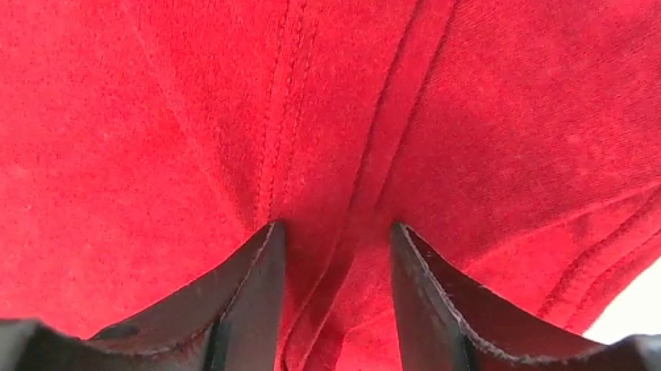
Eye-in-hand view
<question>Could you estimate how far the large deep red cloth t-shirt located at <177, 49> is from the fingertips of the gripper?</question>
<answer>about 3 in</answer>
